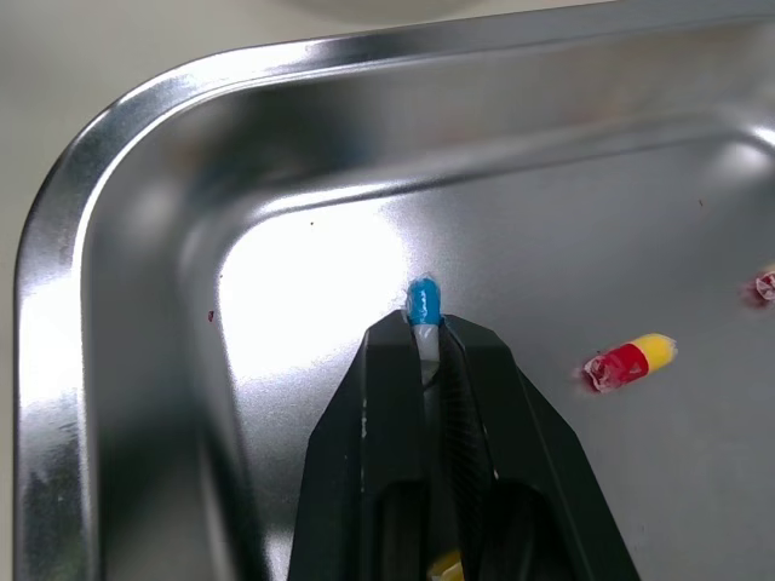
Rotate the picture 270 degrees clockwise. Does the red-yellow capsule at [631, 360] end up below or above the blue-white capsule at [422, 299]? Above.
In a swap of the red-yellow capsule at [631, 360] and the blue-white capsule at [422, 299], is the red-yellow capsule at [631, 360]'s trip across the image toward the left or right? Left.
